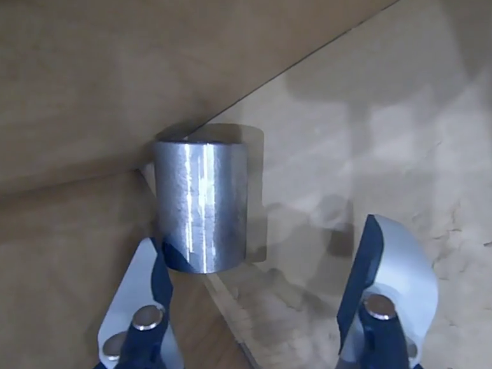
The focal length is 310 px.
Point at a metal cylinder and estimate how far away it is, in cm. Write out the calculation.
Position in the image: (200, 176)
Edges: (200, 140), (200, 273)
Size in the image = 273 - 140 = 133 px
Physical size: about 5.7 cm
Depth = focal length * physical size / size in the image = 310 * 5.7 / 133 = 13.3 cm
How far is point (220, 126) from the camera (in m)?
0.153
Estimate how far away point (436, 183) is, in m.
0.128
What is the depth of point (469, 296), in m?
0.135
